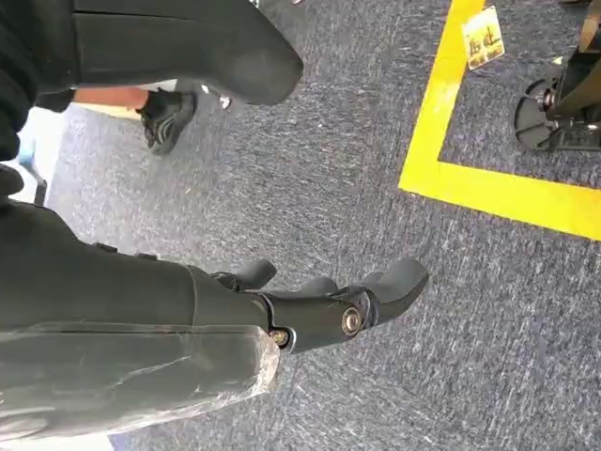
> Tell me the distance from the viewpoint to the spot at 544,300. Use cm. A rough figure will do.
Roughly 54 cm.
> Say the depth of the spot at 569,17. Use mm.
I'd estimate 560 mm.
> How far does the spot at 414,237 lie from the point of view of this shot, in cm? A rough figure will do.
That's 70 cm.
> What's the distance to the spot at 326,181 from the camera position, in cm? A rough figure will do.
The spot at 326,181 sits about 88 cm away.
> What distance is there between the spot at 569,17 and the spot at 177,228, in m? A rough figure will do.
Approximately 1.17 m.
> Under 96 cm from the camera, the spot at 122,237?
No.
